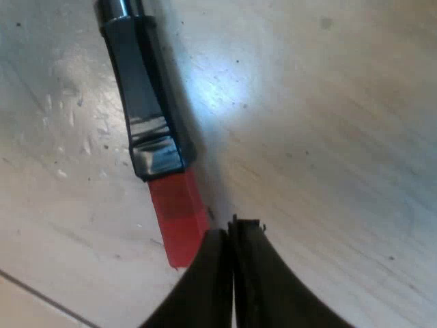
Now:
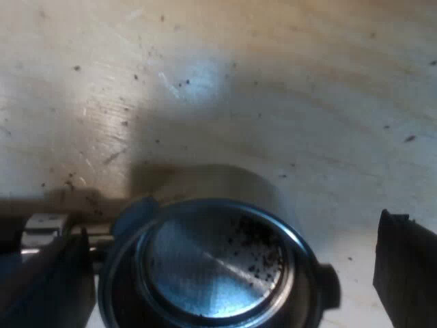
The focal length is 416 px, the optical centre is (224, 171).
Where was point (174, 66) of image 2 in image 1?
out of view
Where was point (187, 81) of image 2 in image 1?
out of view
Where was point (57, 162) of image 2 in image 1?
out of view
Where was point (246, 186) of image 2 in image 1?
out of view
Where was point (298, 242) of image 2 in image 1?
out of view
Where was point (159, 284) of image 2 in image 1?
out of view
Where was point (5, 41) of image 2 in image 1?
out of view
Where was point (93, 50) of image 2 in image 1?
out of view
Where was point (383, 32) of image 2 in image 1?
out of view
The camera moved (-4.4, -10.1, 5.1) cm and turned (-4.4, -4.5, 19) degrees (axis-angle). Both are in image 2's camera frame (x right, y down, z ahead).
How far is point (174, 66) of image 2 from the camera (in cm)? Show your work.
Same point in image 1: out of view, so can't triangulate
Depth by eye ≈ 12.8 cm
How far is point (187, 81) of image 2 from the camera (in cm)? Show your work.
Same point in image 1: out of view, so can't triangulate
Depth by eye ≈ 12.9 cm
